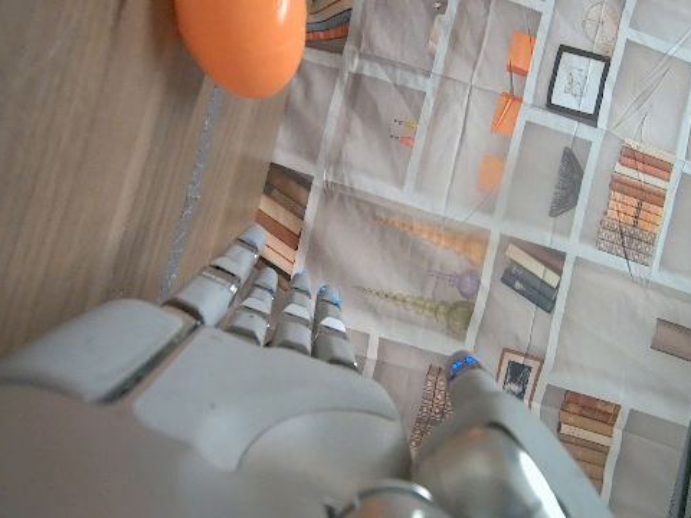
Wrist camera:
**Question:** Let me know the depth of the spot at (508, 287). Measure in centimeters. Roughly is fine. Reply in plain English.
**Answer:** In this image, the depth of the spot at (508, 287) is roughly 56 cm.

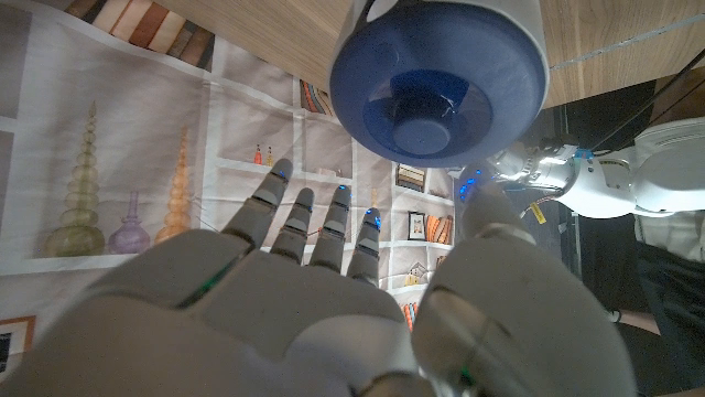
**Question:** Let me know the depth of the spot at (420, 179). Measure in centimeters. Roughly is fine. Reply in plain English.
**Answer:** In this image, the depth of the spot at (420, 179) is roughly 88 cm.

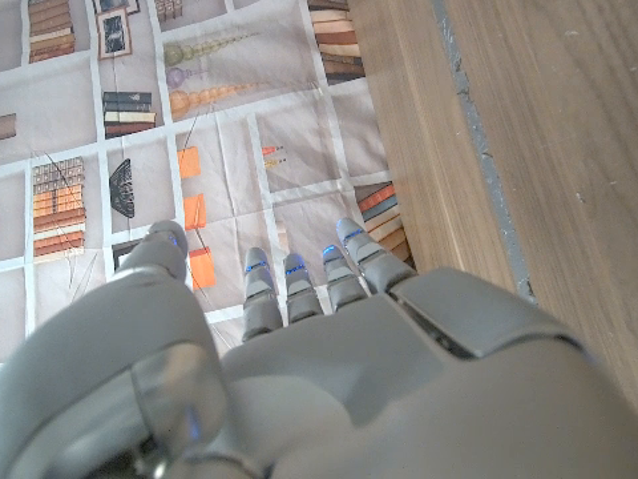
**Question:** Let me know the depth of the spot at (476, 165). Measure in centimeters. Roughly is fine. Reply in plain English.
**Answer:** In this image, the depth of the spot at (476, 165) is roughly 30 cm.

